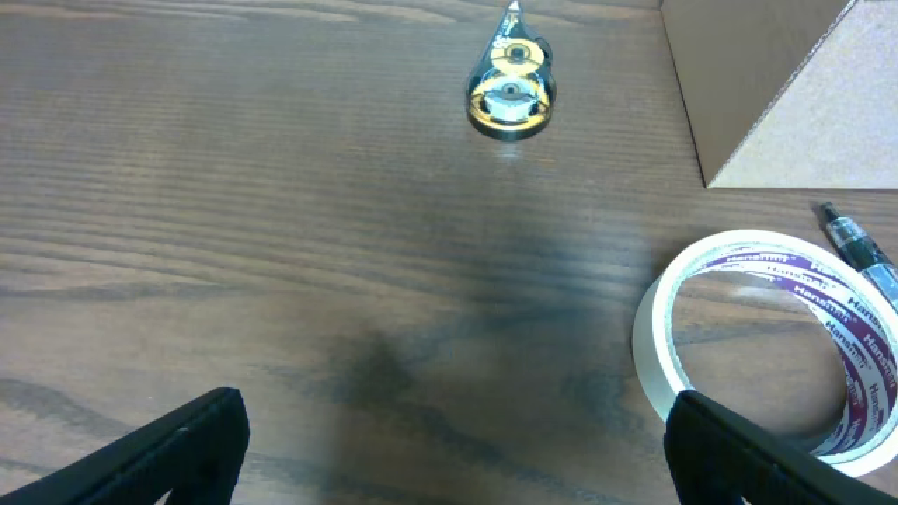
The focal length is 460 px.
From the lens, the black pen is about 193mm away.
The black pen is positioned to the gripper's right.
